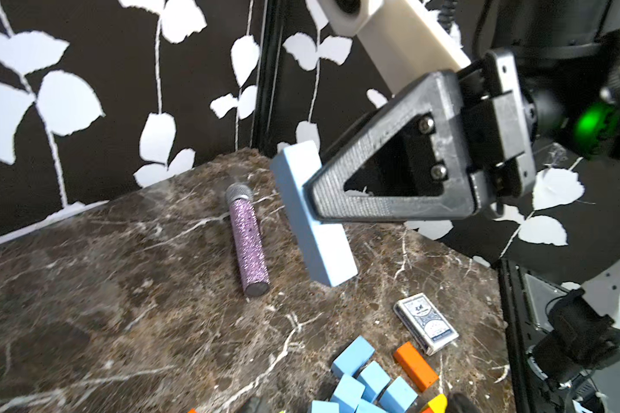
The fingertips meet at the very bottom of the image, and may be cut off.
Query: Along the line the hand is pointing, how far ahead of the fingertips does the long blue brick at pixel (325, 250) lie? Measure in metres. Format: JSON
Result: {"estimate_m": 0.05}
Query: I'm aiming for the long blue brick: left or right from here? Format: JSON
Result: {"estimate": "left"}
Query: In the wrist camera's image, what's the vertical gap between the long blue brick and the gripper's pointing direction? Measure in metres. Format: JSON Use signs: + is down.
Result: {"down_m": -0.03}
